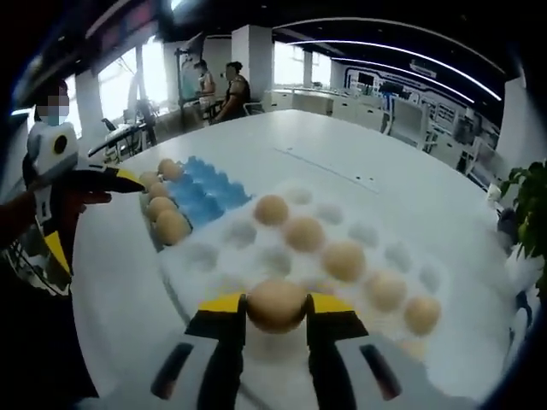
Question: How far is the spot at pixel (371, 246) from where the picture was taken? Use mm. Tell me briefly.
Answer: 185 mm, roughly.

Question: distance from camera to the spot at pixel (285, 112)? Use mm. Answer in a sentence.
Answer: The spot at pixel (285, 112) sits about 945 mm away.

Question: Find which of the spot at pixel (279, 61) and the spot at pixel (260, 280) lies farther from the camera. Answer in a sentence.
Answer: That would be the spot at pixel (279, 61).

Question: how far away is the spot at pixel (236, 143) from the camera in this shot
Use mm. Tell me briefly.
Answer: Roughly 522 mm from the viewpoint.

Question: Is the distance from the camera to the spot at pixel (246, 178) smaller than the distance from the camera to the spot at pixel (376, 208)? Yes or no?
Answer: no

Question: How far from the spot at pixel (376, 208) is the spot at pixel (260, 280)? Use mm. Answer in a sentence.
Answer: I get 241 mm.

